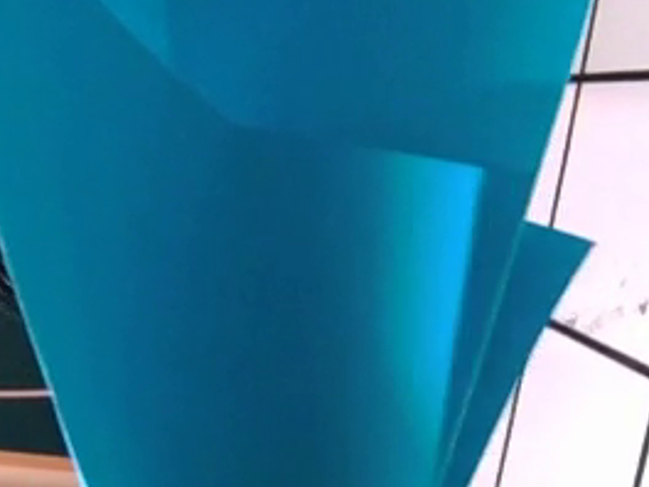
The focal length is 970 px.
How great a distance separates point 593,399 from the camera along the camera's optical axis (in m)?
0.361

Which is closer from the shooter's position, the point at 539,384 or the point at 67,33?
the point at 67,33

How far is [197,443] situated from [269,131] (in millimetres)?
19

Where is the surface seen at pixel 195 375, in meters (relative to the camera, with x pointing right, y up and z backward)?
(-0.008, -0.008, -0.058)

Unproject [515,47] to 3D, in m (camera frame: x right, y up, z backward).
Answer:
(0.012, 0.012, -0.063)

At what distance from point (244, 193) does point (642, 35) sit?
1.109 ft

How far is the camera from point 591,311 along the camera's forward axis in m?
0.373

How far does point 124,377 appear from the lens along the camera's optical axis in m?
0.057

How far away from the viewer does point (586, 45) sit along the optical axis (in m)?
0.406

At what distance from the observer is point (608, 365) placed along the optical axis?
0.355m

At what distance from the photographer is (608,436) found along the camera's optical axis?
0.348 m

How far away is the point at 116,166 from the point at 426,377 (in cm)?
2.3

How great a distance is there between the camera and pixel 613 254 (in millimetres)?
363

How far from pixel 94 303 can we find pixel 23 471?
73.6 cm

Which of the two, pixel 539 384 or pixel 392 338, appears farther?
pixel 539 384

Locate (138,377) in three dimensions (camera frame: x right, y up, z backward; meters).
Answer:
(-0.011, -0.008, -0.058)

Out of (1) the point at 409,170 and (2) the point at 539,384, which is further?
(2) the point at 539,384

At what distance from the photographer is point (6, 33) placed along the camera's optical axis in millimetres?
55

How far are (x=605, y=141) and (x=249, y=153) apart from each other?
0.341m

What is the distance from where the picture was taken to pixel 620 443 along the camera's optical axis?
0.339 m
